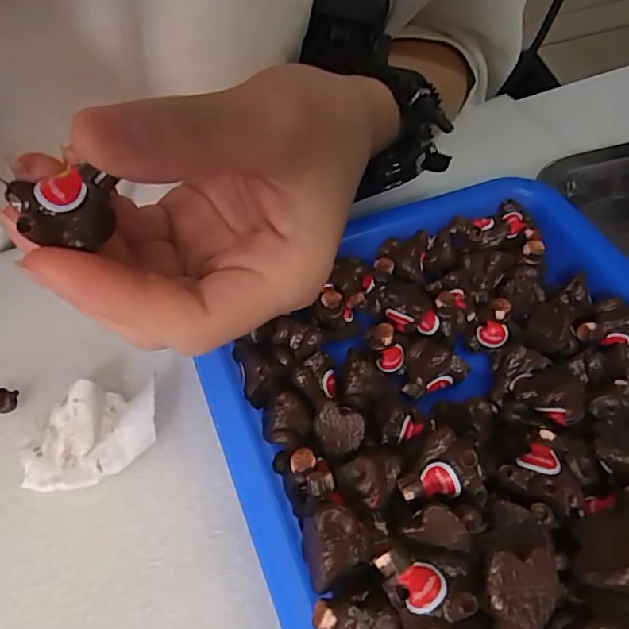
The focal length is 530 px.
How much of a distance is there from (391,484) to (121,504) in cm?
9.4

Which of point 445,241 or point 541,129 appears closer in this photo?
point 445,241

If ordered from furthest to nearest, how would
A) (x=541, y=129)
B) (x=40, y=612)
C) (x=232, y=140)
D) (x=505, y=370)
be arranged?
(x=541, y=129) → (x=505, y=370) → (x=40, y=612) → (x=232, y=140)

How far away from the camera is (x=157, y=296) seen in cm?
12.4

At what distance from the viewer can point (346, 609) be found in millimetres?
134

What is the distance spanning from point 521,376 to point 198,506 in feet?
0.408

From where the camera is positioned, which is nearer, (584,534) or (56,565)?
(584,534)

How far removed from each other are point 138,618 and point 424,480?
0.320 feet

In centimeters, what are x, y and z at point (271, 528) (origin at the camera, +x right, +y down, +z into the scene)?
(-1.3, 6.2, 15.3)

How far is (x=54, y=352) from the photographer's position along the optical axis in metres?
0.215

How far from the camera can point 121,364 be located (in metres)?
0.212

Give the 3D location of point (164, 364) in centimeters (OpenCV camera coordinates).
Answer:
(-6.0, 2.0, 21.1)

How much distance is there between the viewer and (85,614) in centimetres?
16.2

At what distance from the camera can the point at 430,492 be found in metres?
0.154

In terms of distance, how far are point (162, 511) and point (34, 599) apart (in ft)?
0.147

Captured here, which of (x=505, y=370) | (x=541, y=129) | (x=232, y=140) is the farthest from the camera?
(x=541, y=129)

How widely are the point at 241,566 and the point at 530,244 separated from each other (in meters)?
0.168

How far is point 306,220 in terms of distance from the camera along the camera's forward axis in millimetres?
151

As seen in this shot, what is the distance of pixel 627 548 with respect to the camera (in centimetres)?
13.1

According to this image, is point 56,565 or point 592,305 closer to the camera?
point 56,565

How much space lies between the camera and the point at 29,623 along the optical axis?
0.524 ft

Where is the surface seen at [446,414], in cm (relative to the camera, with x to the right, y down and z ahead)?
(4.6, 3.5, 18.6)

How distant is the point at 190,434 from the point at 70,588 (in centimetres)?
6.1
